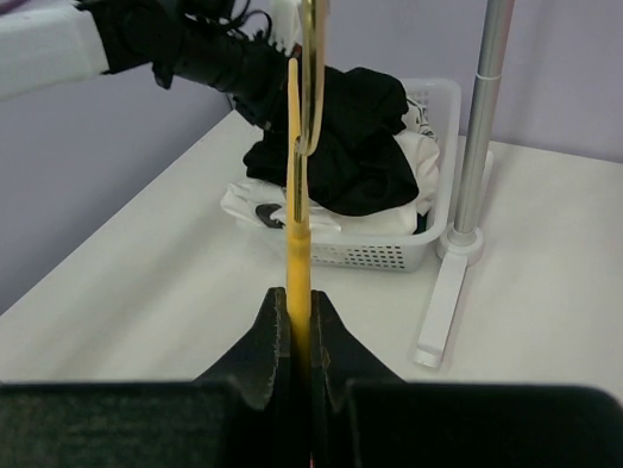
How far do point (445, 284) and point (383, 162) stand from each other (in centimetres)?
16.6

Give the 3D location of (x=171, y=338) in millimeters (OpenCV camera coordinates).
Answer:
(-188, 141, 622)

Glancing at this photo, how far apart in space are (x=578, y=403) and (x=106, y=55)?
1.391 ft

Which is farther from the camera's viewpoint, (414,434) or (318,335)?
(318,335)

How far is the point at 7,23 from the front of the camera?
13.07 inches

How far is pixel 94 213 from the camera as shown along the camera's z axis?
2.828ft

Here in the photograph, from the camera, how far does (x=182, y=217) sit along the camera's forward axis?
79.5cm

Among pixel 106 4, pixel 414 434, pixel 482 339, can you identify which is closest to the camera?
pixel 414 434

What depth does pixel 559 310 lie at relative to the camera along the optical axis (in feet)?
1.758

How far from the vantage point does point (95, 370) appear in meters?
0.611

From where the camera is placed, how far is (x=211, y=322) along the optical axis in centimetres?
62.7

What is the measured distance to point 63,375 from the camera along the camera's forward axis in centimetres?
61.6

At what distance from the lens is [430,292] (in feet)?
1.934

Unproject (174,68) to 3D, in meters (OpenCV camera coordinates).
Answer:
(-0.129, -0.156, 0.438)

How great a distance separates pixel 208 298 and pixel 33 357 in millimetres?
263

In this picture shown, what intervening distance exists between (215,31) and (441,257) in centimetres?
38.0

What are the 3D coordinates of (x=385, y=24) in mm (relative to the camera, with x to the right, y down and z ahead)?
(116, -327, 730)

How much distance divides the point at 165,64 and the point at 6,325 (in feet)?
1.726

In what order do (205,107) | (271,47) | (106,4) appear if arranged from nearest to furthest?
(106,4), (271,47), (205,107)

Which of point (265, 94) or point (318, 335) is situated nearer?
point (318, 335)

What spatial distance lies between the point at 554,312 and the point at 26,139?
2.595ft

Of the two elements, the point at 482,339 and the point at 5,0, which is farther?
the point at 5,0

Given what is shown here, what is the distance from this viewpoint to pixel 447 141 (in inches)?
24.75
